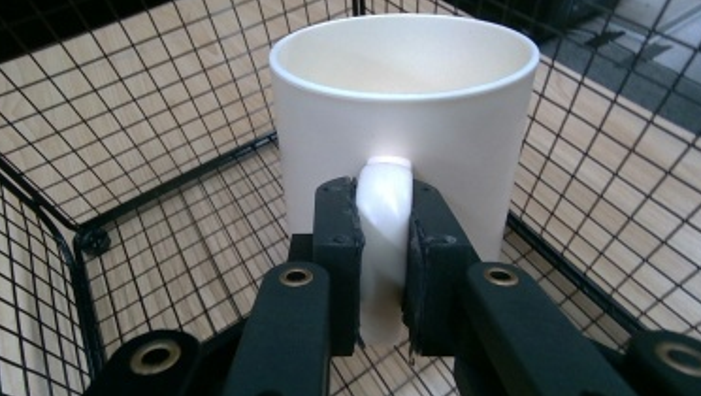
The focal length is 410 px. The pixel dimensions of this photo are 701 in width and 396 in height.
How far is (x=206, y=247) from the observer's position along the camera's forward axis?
0.713ft

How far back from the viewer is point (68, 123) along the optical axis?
29.6 centimetres

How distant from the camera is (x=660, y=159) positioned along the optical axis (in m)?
0.233

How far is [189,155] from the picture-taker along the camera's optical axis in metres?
0.265

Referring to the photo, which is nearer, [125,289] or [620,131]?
[125,289]

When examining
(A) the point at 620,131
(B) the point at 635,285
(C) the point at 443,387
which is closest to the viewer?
(C) the point at 443,387

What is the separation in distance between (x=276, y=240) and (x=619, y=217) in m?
0.176

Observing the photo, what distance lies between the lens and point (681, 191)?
218 mm

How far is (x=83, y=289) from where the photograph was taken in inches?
8.00

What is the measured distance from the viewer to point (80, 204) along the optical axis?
0.244m

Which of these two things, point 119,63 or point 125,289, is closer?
point 125,289

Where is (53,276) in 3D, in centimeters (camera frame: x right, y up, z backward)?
(-16.0, -4.2, -21.7)

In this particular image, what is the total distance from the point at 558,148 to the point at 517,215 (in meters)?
0.064

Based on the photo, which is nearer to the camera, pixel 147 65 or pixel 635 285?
pixel 635 285

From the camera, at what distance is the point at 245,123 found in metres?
0.281

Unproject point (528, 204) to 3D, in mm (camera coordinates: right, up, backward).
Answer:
(93, -3, -217)

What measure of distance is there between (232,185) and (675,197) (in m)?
0.241

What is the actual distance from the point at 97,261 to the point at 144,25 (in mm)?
269

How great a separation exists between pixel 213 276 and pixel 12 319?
0.344 ft

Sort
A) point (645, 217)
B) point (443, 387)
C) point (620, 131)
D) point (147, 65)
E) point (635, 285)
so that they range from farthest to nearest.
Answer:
point (147, 65) → point (620, 131) → point (645, 217) → point (635, 285) → point (443, 387)

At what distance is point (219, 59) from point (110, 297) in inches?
8.38

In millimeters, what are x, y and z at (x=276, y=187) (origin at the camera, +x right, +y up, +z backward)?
(-44, 6, -238)

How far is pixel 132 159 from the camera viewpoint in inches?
10.57
